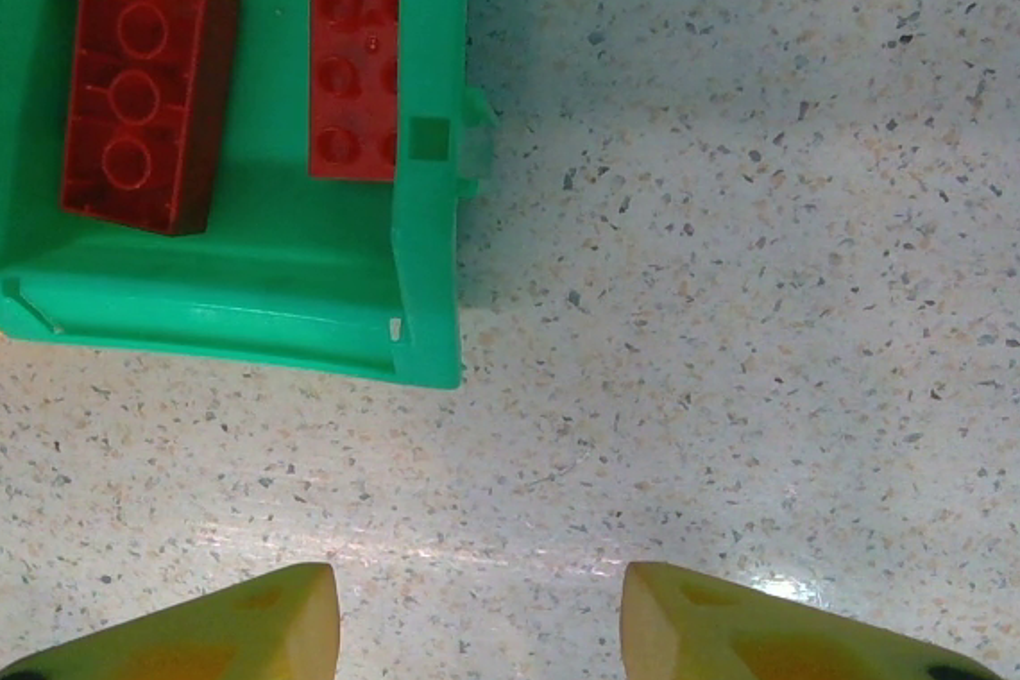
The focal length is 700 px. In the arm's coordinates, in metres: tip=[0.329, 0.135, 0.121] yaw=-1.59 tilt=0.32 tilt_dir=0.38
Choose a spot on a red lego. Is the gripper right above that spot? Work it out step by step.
Red lego: at (156, 27)
Where the gripper would land: (525, 397)
Offset right in the picture ≈ -0.089 m
Offset up in the picture ≈ 0.097 m
Picture right, in the arm's axes = (cos(yaw), sin(yaw)) = (cos(-1.59), sin(-1.59)) = (-0.019, -1.000)
Picture up, in the arm's axes = (-sin(yaw), cos(yaw)) = (1.000, -0.019)
Move = offset right · picture right + offset up · picture up = -0.089 · (-0.019, -1.000) + 0.097 · (1.000, -0.019) = (0.099, 0.087) m
Target = tip + move = (0.329, 0.135) + (0.099, 0.087) = (0.428, 0.222) m
Distance to move = √(0.099² + 0.087²) = 0.132 m
Lined up (within 0.02 m)? 0.132 ≥ 0.02, so no
